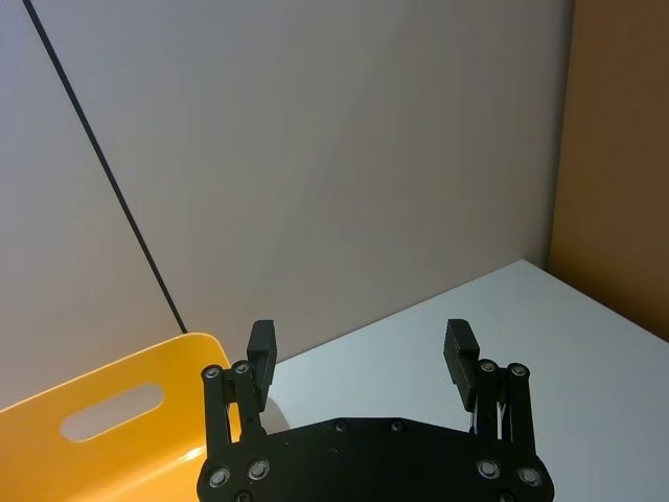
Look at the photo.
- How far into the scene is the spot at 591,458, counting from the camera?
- Depth: 323 mm.
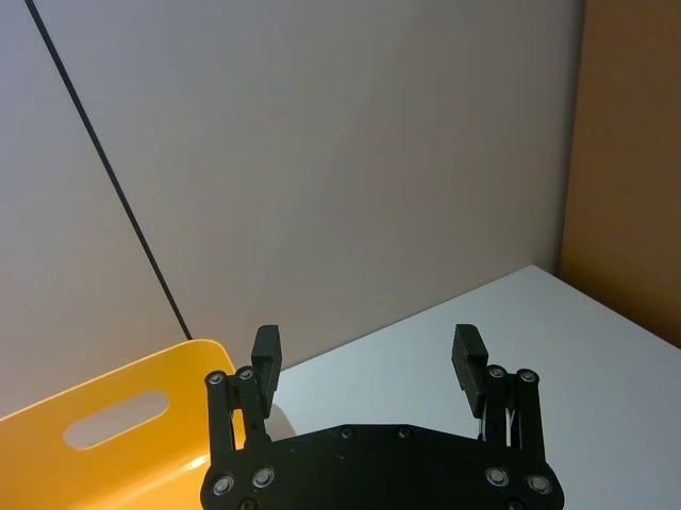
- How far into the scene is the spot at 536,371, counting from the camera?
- Depth: 410 mm.
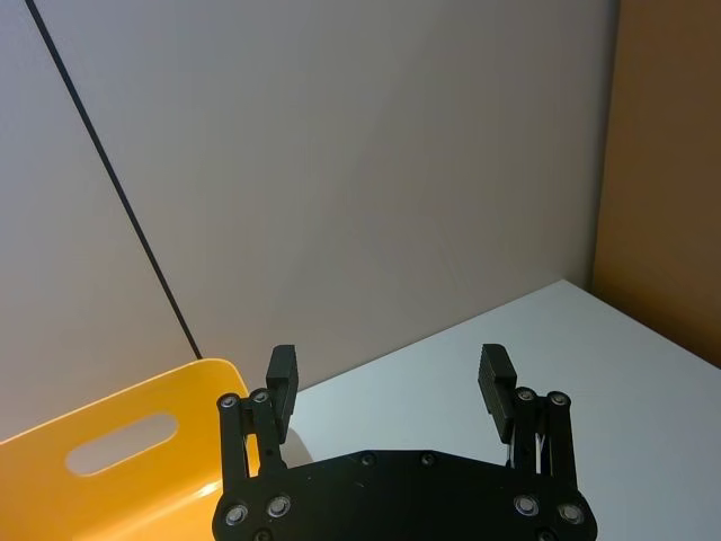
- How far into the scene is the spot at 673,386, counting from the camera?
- Depth: 398 mm.
